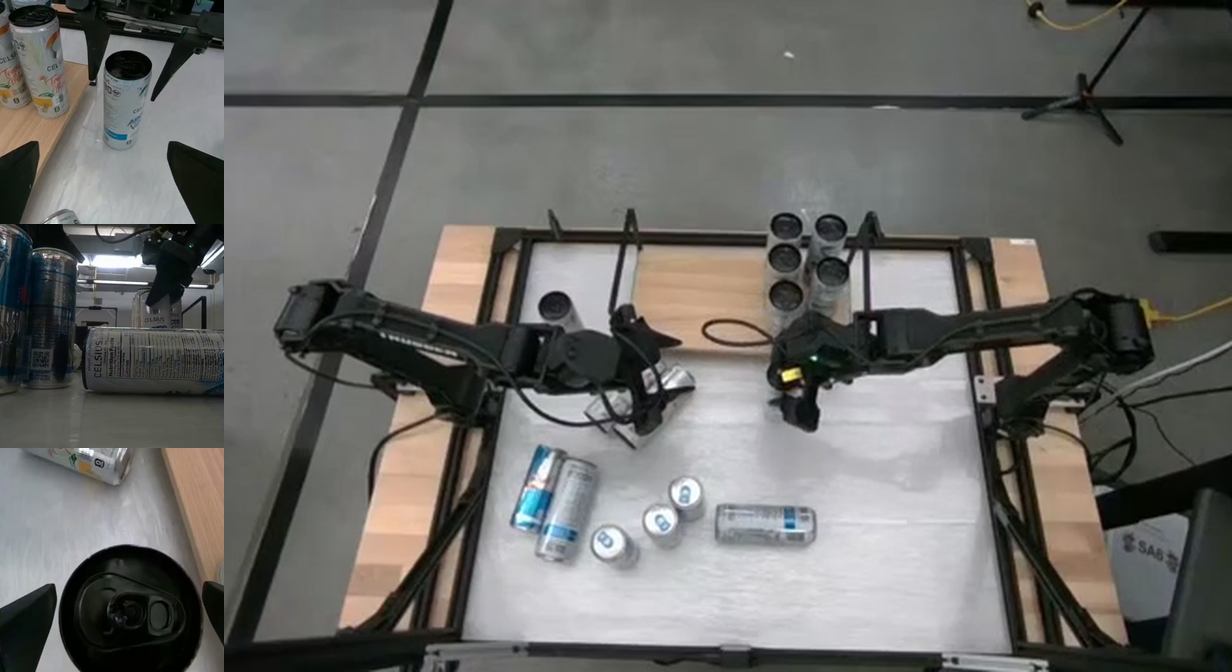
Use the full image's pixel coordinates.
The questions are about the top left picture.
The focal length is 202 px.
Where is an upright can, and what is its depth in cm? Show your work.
Location: (126, 99)
Edges: (103, 98), (145, 101)
Size in pixels = √((145 - 103)² + (101 - 98)²) = 42 px
Actual size ≈ 5.2 cm
Distance = focal length · actual size / size in pixels = 202 · 5.2 / 42 = 25.0 cm
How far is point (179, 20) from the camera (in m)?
0.20
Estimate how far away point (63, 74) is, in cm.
28.2
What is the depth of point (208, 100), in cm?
40.5
